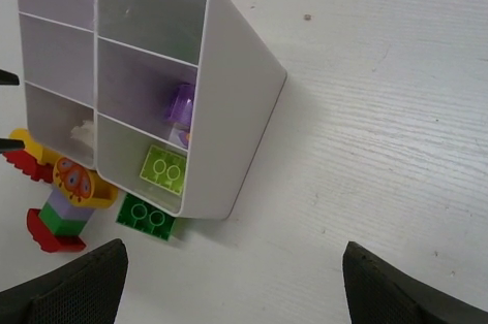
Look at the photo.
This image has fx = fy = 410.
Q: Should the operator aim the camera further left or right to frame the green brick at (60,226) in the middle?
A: left
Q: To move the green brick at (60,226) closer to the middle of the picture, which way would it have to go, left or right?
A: right
